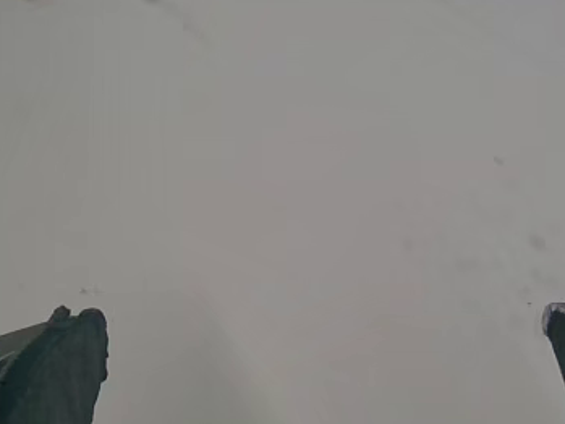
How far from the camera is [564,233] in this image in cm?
24.6

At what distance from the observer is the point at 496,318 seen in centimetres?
20.0

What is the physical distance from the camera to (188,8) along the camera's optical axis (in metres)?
0.269

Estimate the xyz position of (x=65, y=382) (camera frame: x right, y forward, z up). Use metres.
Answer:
(-0.028, 0.081, -0.022)

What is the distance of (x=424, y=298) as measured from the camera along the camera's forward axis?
19.5cm

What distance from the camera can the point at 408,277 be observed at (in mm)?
199

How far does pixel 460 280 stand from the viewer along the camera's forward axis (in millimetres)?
207

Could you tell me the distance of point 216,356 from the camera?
158 mm

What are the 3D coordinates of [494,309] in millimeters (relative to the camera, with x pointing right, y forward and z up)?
(68, 202, -32)

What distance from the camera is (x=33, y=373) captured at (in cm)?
7.0

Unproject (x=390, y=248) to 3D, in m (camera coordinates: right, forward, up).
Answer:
(0.035, 0.207, -0.012)

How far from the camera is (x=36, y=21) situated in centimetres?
23.2
